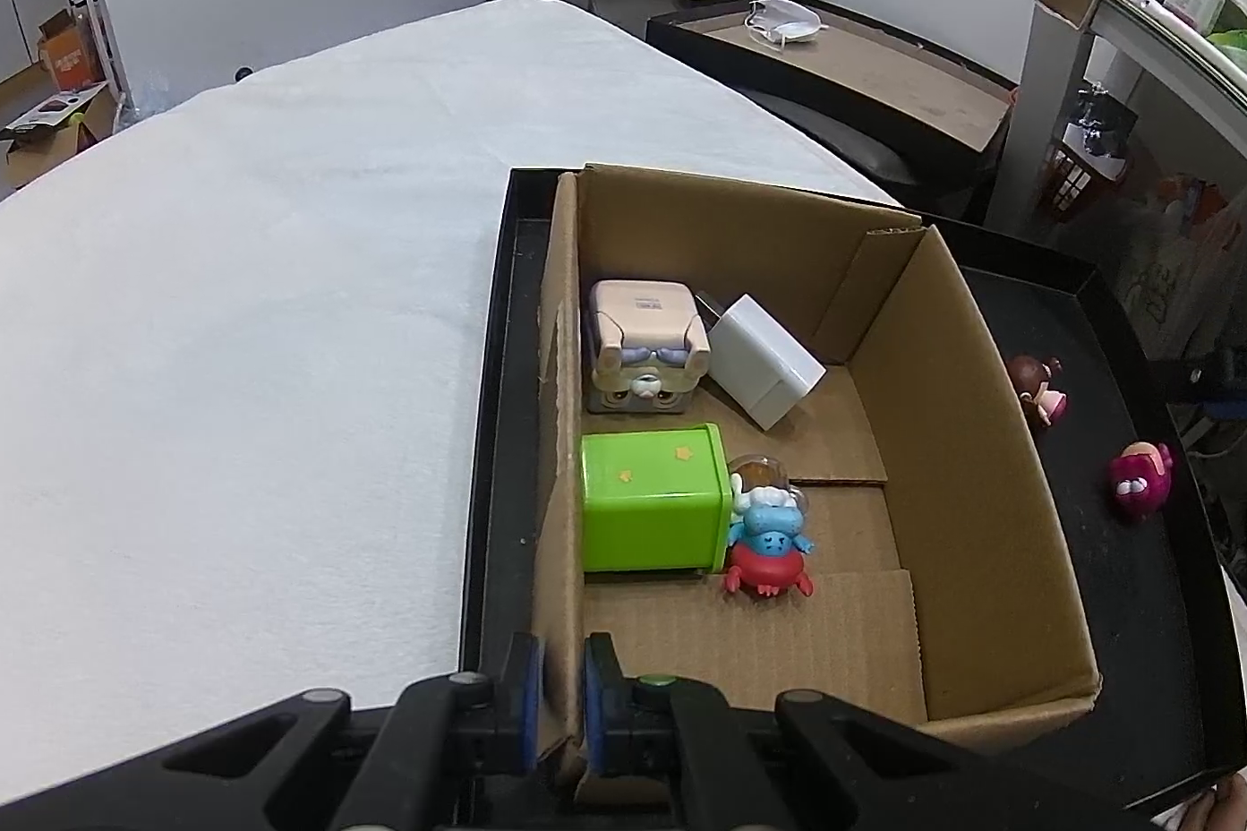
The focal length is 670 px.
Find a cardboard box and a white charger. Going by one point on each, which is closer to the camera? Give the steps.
Cardboard box: at (974, 466), depth ≈ 20.3 cm
White charger: at (764, 359), depth ≈ 25.1 cm
Compare the depths: 20.3 < 25.1
Answer: cardboard box
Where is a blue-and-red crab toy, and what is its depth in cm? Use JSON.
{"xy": [768, 552], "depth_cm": 22.6}
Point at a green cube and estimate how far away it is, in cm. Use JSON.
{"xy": [647, 507], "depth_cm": 21.0}
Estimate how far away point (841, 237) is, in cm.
23.9
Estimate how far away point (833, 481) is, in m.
0.266
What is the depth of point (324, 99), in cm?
43.6
